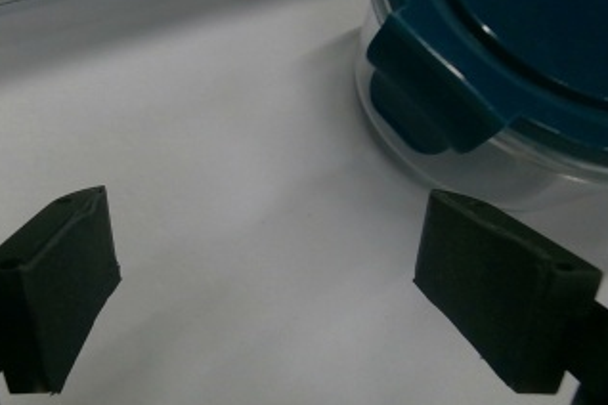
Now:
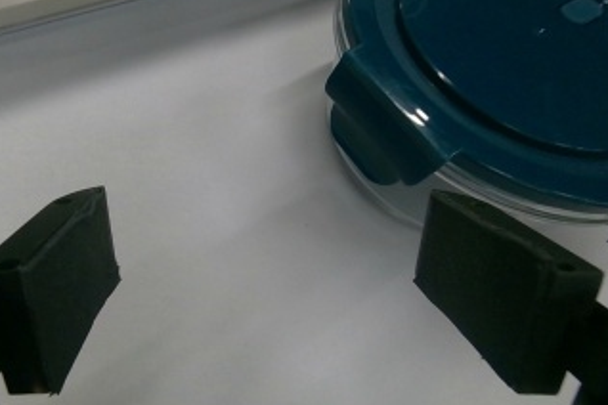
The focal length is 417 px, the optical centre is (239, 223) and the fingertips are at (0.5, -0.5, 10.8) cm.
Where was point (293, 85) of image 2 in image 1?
[320, 51]
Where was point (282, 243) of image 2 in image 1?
[301, 229]
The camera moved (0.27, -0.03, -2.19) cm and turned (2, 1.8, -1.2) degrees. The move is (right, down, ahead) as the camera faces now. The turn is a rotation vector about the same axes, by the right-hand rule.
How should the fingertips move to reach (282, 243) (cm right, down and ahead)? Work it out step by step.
Same point in image 1: (301, 229)
Lens distortion: small
Without the rotation = (301, 229) rotated by (-2, -1.8, 1.2) degrees = (287, 245)
Shift in x = 287 - 282 = 5 px, too small to triangulate
Depth by eye ≈ 18.1 cm
Right of the camera = (x - centre x) * depth / focal length = (282 - 239) * 18.1 / 417 = 1.9 cm
Down from the camera = (y - centre y) * depth / focal length = (243 - 223) * 18.1 / 417 = 0.9 cm
From the fingertips = (right, down, depth) - fingertips = (1.9, 0.9, 18.1) - (0.5, -0.5, 10.8) = (1.4, 1.4, 7.3) cm
Would the fingertips close on that exact spot? no
